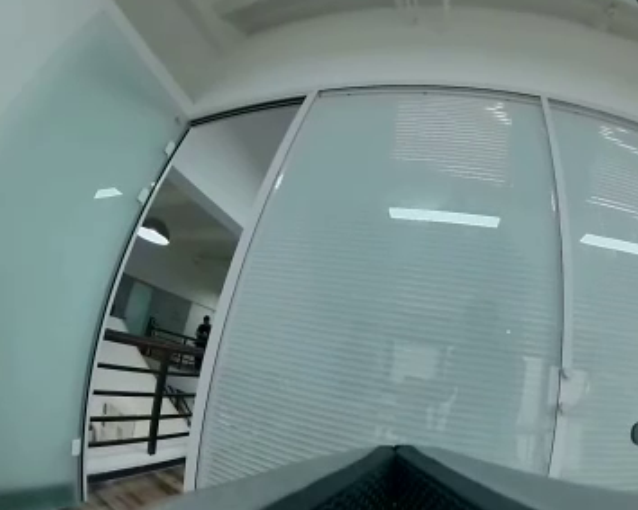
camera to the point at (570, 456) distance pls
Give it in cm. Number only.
36.4

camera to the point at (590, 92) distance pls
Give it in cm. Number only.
83.6

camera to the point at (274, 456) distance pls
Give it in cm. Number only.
68.1

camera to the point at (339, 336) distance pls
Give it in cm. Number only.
76.9

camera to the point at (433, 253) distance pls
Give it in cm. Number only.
77.5

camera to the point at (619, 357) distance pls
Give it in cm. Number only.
41.4

